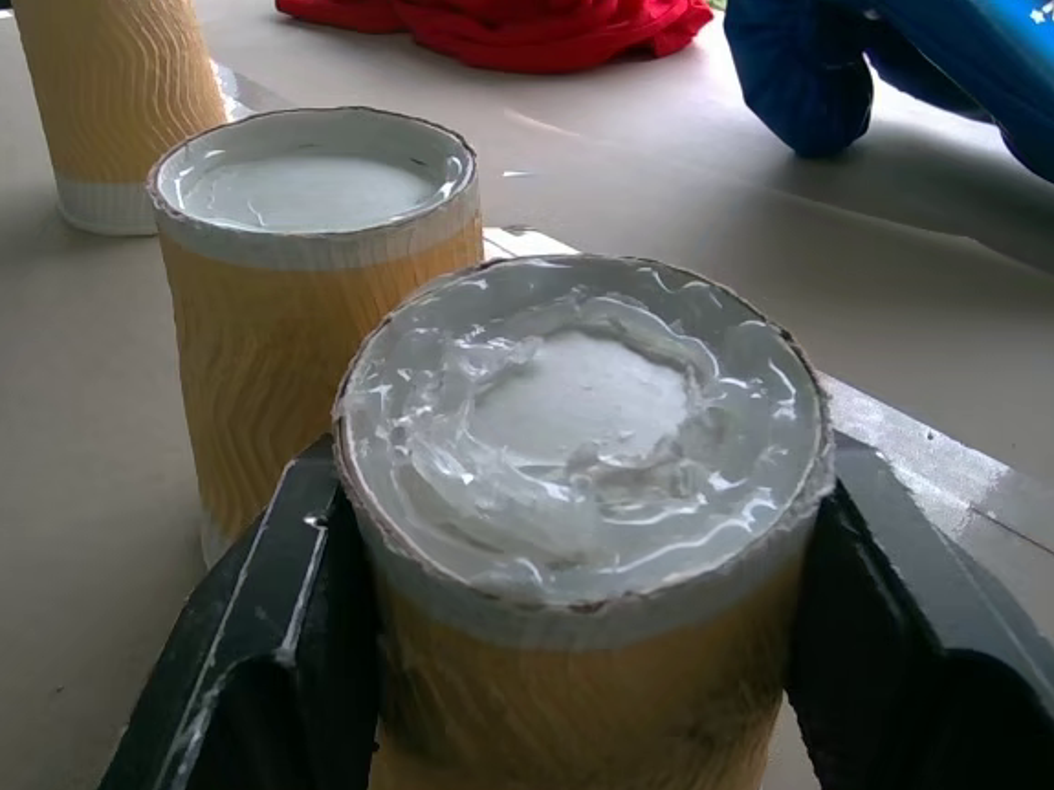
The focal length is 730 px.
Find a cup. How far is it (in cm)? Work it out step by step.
Location: (583, 438)
Opposite edges: (360, 525), (812, 525)
Span in the image = 812 - 360 = 452 px
Real span: about 4.2 cm
Distance from the camera = focal length * real span / span in the image = 730 * 4.2 / 452 = 6.8 cm
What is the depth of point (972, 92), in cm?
27.1
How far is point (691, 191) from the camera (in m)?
0.30
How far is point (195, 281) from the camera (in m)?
0.11
